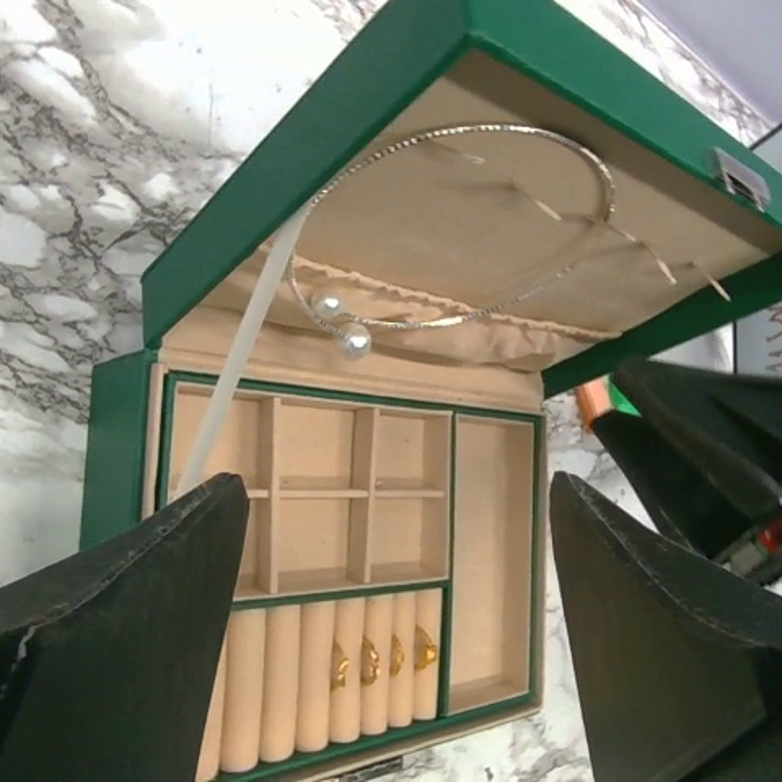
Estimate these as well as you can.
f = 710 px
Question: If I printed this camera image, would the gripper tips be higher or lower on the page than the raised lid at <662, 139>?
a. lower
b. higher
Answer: a. lower

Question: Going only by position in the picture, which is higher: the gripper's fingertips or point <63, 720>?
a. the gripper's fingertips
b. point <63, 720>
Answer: a. the gripper's fingertips

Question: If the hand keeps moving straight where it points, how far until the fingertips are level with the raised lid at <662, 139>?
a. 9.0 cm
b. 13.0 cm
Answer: a. 9.0 cm

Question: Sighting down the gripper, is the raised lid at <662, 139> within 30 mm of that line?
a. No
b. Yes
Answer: a. No

